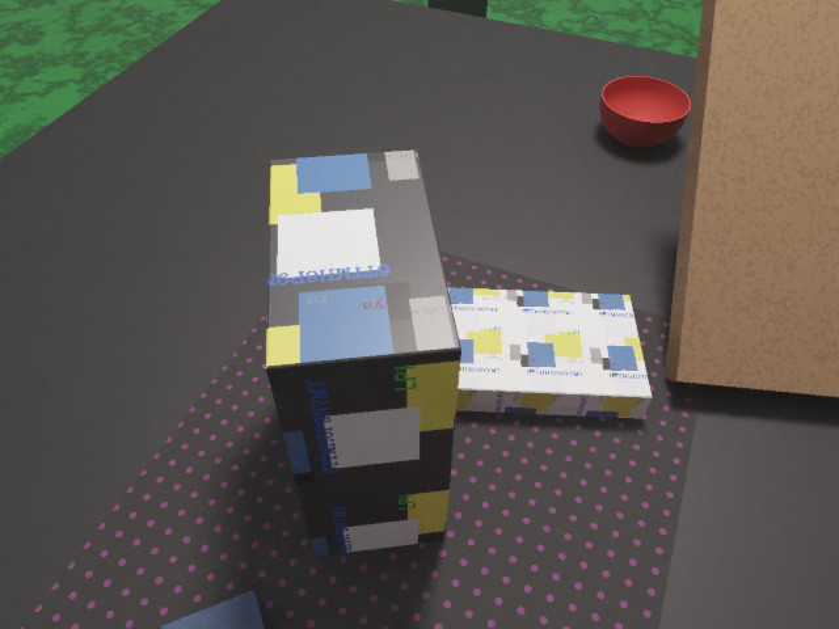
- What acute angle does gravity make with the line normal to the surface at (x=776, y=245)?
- 43 degrees.
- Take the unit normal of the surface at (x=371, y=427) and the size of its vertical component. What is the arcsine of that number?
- 0 degrees.
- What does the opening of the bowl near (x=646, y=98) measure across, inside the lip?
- 79 mm.
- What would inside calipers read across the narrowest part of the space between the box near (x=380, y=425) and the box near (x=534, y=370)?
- 11 mm.
